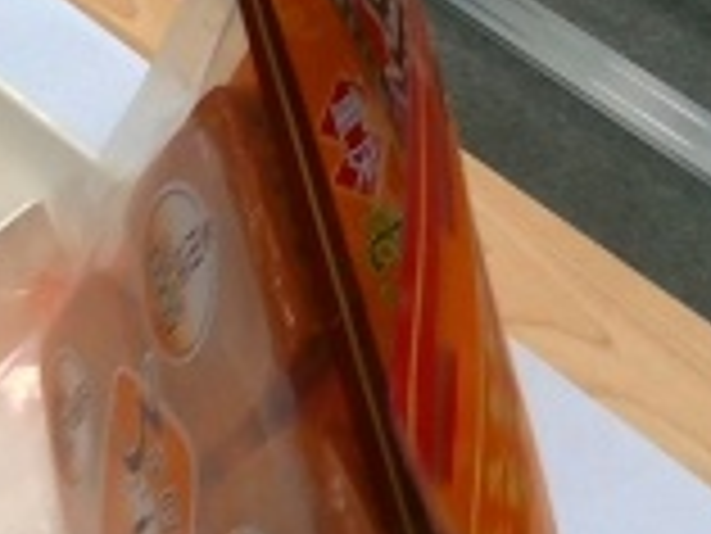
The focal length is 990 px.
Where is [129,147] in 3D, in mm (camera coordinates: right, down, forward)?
(-54, -29, 233)

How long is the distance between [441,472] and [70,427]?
0.460ft

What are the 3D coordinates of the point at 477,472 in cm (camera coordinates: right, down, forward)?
(1.7, 2.9, 14.3)

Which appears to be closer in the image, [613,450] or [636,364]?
[613,450]

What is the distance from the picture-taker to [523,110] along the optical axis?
121.1cm

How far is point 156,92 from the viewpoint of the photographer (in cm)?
22.0

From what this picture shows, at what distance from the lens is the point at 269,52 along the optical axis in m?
0.174

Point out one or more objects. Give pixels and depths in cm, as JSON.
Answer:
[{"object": "orange plastic snack packet", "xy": [301, 364], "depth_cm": 16.5}]

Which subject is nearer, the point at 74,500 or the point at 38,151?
the point at 74,500

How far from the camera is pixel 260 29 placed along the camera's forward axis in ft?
0.579

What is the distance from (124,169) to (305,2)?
81 millimetres

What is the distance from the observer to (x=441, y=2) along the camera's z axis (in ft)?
4.208

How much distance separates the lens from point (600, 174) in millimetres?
1176

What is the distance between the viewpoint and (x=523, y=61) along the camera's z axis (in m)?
1.244

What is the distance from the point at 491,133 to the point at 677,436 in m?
0.876

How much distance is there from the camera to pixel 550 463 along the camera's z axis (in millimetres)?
321

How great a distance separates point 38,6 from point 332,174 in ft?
0.933

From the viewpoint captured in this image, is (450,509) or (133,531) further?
(133,531)
